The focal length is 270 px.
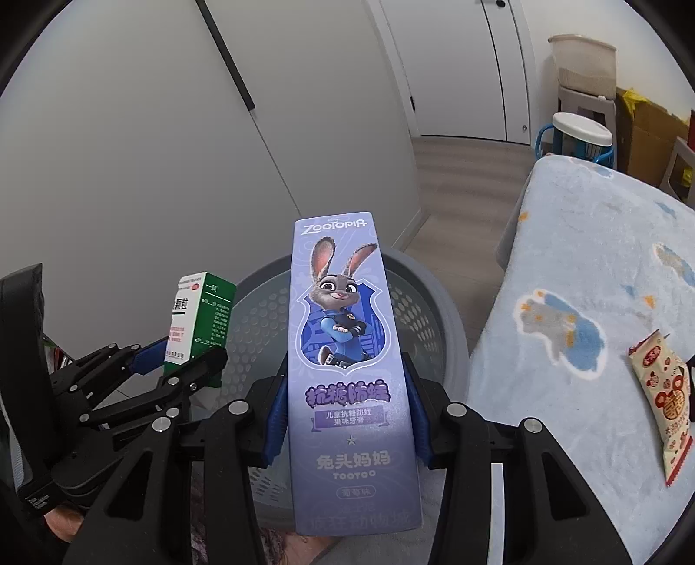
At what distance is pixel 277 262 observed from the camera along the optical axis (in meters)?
0.290

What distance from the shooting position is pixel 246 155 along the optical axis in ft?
1.341

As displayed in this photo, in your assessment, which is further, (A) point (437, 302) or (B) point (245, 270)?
(B) point (245, 270)

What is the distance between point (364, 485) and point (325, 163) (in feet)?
1.978

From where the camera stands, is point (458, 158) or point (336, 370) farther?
point (458, 158)

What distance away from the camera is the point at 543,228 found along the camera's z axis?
22.1 cm

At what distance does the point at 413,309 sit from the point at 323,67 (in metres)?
0.571

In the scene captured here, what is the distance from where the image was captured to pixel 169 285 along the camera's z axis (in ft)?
1.221

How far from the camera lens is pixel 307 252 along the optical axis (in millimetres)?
130

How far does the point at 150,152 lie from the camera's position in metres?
0.277

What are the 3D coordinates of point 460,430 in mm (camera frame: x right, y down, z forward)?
(33, 40, 65)

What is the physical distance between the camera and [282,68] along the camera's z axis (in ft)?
1.238

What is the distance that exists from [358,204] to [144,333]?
0.587 meters

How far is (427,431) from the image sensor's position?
0.232 ft

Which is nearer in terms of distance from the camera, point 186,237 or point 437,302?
point 437,302

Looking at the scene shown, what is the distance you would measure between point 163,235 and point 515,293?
464 millimetres

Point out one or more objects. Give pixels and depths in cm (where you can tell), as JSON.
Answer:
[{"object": "purple Zootopia toothpaste box", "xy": [348, 348], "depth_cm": 10.0}, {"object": "basket", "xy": [417, 313], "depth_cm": 24.2}, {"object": "blue patterned blanket", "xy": [600, 270]}]

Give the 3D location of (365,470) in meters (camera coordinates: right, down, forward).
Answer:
(0.006, 0.060, 0.074)
